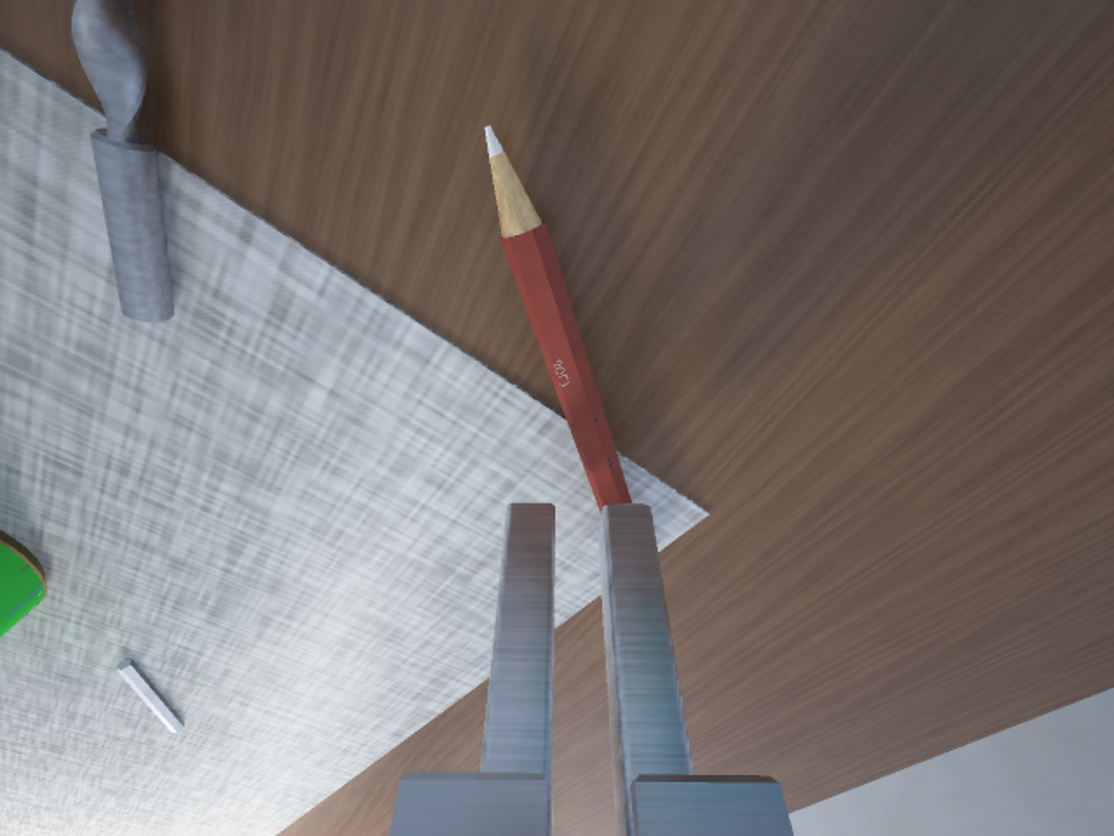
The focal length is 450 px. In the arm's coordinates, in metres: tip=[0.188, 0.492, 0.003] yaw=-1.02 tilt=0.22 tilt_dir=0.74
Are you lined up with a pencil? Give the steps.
Pencil: at (556, 328)
Going straight down, the gripper lands at: (577, 476)
Offset right in the image ≈ -0.007 m
Offset up in the image ≈ 0.048 m
Image right, in the arm's axes = (cos(yaw), sin(yaw)) = (cos(-1.02), sin(-1.02)) = (0.523, -0.852)
Image up, in the arm's axes = (-sin(yaw), cos(yaw)) = (0.852, 0.523)
Move = offset right × image right + offset up × image up = -0.007 × (0.523, -0.852) + 0.048 × (0.852, 0.523) = (0.037, 0.031) m
Goal = tip + move = (0.188, 0.492) + (0.037, 0.031) = (0.225, 0.523) m
Distance to move = √(0.037² + 0.031²) = 0.048 m
Lined up (within 0.02 m)? 0.048 ≥ 0.02, so no
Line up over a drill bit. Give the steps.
Drill bit: at (126, 157)
Going straight down, the gripper lands at: (577, 476)
Offset right in the image ≈ -0.085 m
Offset up in the image ≈ 0.077 m
Image right, in the arm's axes = (cos(yaw), sin(yaw)) = (cos(-1.02), sin(-1.02)) = (0.523, -0.852)
Image up, in the arm's axes = (-sin(yaw), cos(yaw)) = (0.852, 0.523)
Move = offset right × image right + offset up × image up = -0.085 × (0.523, -0.852) + 0.077 × (0.852, 0.523) = (0.021, 0.113) m
Goal = tip + move = (0.188, 0.492) + (0.021, 0.113) = (0.209, 0.605) m
Distance to move = √(0.021² + 0.113²) = 0.115 m
Already lined up (within 0.02 m)? 0.115 ≥ 0.02, so no
